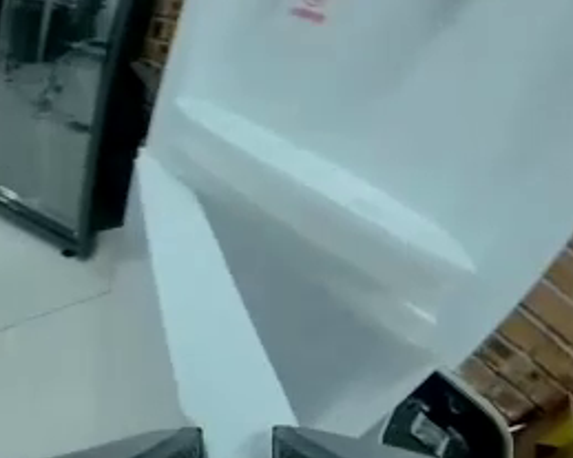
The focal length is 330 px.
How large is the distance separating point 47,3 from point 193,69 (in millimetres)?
535

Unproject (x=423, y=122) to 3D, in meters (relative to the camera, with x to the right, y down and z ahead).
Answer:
(0.081, -0.063, 0.192)

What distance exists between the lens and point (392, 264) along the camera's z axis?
0.19 m

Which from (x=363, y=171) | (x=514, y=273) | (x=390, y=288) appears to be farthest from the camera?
(x=363, y=171)

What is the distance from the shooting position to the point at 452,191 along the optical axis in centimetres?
18.6

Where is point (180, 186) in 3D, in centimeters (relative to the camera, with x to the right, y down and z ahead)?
(-8.0, -3.3, 24.4)

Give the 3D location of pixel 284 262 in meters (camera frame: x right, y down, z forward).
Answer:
(-0.001, 0.022, 0.224)

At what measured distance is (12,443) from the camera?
1.014 ft

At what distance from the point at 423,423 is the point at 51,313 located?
0.68m

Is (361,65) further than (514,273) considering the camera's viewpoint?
Yes

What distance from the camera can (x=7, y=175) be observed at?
627 millimetres

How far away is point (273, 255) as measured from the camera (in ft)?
0.74

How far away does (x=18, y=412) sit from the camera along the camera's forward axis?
34.8 cm

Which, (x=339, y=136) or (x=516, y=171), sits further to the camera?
(x=339, y=136)

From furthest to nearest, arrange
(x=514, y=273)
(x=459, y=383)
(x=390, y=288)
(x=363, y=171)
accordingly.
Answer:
(x=459, y=383) > (x=363, y=171) > (x=390, y=288) > (x=514, y=273)

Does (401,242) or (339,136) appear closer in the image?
(401,242)

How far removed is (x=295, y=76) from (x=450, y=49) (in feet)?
0.33

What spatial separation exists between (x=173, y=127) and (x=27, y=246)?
621mm

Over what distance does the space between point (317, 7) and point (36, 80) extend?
24.98 inches

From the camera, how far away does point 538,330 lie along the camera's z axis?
492 millimetres

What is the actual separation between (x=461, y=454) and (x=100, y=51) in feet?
2.94

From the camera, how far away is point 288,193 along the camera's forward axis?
0.20m

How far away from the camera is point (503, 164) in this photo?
0.17 metres
